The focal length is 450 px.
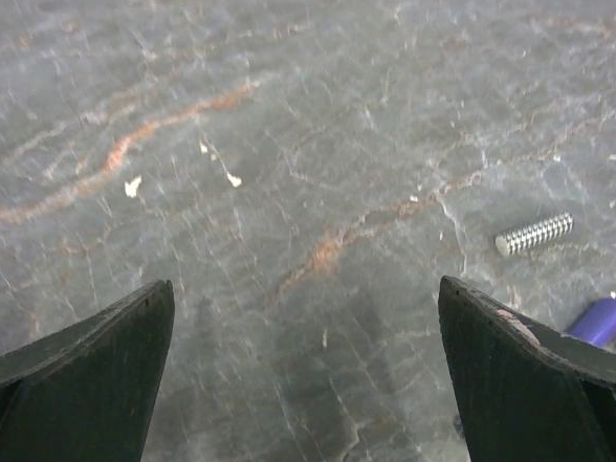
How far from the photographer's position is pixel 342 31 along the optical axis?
0.856 ft

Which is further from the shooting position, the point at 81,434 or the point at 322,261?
the point at 322,261

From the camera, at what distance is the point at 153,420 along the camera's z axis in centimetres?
16.9

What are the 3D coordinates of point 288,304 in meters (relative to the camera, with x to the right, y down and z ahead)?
(-0.008, 0.031, 0.190)

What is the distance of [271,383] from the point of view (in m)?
0.176

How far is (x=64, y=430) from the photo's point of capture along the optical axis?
0.083 metres

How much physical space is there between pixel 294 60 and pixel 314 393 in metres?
0.174

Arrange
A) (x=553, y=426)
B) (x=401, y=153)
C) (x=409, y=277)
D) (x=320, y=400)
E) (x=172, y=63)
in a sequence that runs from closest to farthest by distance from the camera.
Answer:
(x=553, y=426) < (x=320, y=400) < (x=409, y=277) < (x=401, y=153) < (x=172, y=63)

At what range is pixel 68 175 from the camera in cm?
21.4

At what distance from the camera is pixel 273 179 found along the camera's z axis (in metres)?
0.216

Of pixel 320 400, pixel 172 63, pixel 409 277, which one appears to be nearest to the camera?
pixel 320 400

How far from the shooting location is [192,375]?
0.177 metres

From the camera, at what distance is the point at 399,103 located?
0.239 meters

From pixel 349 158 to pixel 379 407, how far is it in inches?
4.51

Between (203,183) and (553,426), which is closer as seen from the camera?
(553,426)

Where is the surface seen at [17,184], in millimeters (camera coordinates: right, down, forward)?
(-136, -22, 211)

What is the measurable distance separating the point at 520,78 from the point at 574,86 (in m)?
0.030

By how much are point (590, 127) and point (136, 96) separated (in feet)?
0.783

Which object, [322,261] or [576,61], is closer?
[322,261]

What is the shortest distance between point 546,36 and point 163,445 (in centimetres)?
29.2

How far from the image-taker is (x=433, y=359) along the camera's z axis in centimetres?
18.2

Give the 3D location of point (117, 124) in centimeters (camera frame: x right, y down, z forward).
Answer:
(-9.6, -5.4, 22.8)

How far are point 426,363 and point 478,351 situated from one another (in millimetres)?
71
